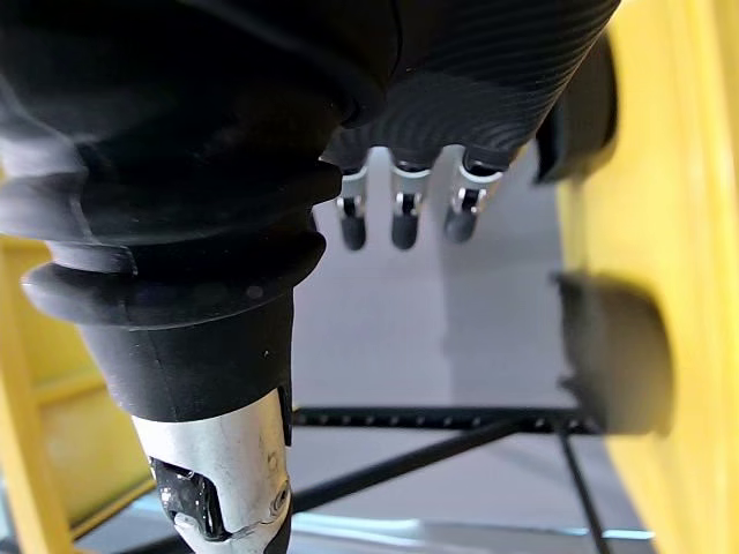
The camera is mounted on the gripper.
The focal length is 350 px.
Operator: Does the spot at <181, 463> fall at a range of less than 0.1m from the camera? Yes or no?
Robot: Yes.
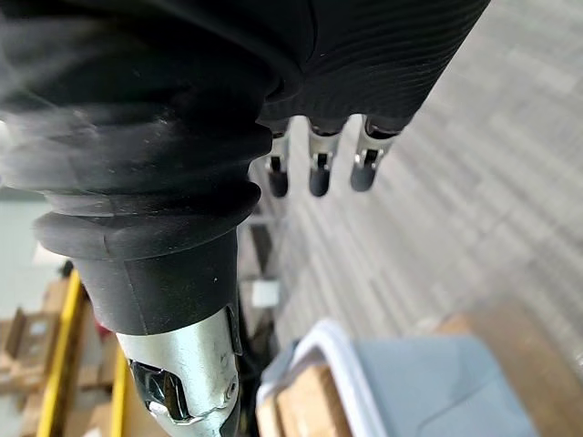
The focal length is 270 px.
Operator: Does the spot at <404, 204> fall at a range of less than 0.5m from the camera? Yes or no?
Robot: No.
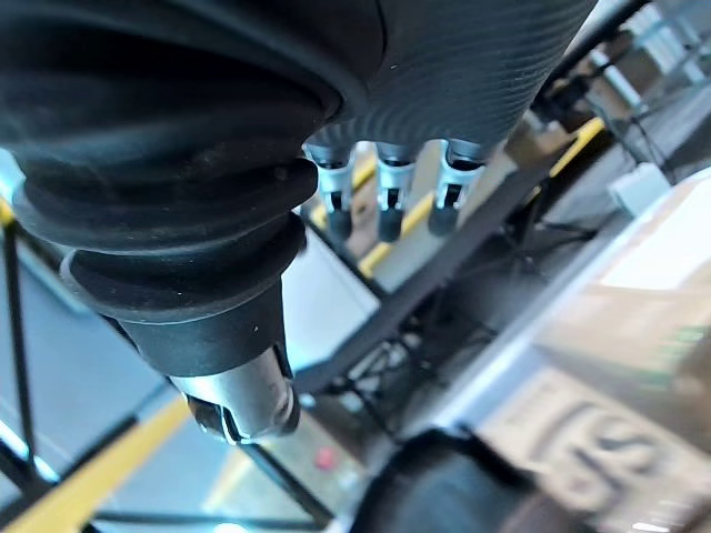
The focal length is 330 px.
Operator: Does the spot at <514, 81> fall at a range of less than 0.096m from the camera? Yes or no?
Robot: Yes.
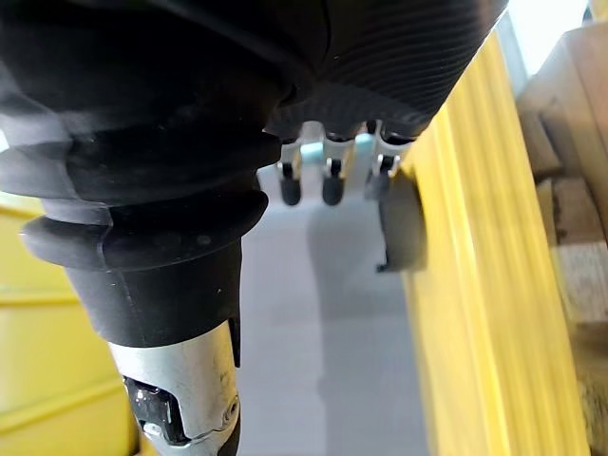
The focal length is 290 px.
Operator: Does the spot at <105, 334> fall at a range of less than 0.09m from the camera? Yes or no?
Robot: Yes.
